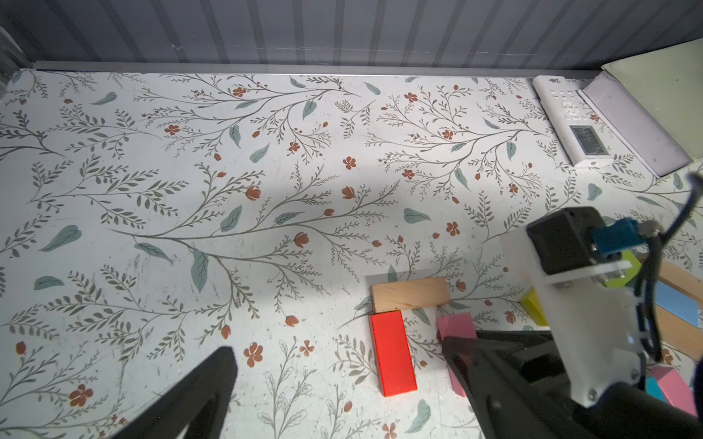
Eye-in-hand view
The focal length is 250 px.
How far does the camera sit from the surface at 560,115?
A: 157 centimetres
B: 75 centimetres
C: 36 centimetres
C
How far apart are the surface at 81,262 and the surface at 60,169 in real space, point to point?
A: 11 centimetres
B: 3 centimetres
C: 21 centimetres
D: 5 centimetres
A
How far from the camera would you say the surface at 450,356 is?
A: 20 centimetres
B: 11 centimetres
A
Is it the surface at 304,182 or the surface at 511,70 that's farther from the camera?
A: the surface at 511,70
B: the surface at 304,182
A
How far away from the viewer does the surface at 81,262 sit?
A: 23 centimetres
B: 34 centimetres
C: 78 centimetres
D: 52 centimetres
A
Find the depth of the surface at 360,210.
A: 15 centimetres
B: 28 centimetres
B
